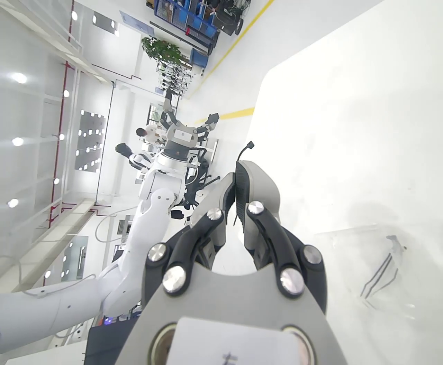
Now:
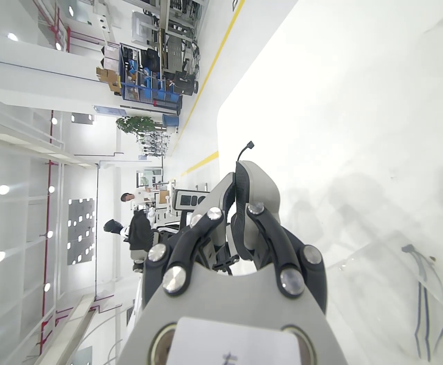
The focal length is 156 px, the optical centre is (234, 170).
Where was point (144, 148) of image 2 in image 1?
[163, 81]
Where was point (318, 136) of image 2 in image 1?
[364, 136]
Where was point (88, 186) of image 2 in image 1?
[101, 103]
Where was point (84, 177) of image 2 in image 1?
[99, 92]
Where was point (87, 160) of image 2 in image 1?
[104, 75]
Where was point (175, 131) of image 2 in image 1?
[201, 73]
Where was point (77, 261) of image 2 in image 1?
[83, 169]
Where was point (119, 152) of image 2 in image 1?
[137, 77]
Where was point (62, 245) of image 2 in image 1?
[72, 150]
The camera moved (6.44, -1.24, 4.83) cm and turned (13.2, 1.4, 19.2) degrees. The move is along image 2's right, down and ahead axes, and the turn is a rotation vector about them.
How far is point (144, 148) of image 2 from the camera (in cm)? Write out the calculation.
Match in image 1: (163, 81)
Lens distortion: small
Without the rotation = (163, 81) rotated by (-13.2, -1.4, -19.2) degrees = (146, 148)
Parallax in x = 146 − 144 = 2 px, too small to triangulate
Depth by eye ≈ 601.6 cm
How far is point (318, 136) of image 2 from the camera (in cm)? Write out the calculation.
Match in image 1: (364, 136)
Lens distortion: small
Without the rotation = (364, 136) rotated by (-13.2, -1.4, -19.2) degrees = (340, 135)
Parallax in x = 340 − 318 = 22 px
Pixels from centre = 340 − 234 = 106 px
Depth = (focal length × move right − pixels from centre × move ahead) / parallax = (156 × 6.44 − 106 × 4.83) / 22 = (1004.64 − 511.98) / 22 = 492.66 / 22 = 22.4 cm
